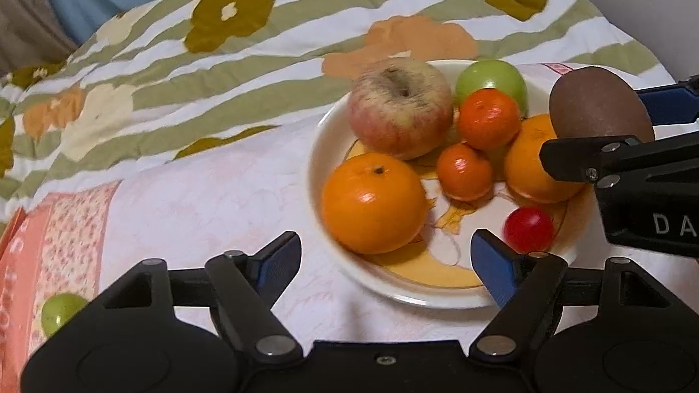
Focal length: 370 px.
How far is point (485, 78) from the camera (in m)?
0.253
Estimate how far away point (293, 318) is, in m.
0.210
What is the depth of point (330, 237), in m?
0.210
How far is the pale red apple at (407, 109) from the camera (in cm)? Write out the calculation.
True span ~ 6.8 cm
Edges: (351, 90), (451, 124)
Span in pixels = sqrt((451 - 351)**2 + (124 - 90)**2) = 106 px
Depth = focal length * true span / span in pixels = 370 * 6.8 / 106 = 23.7 cm
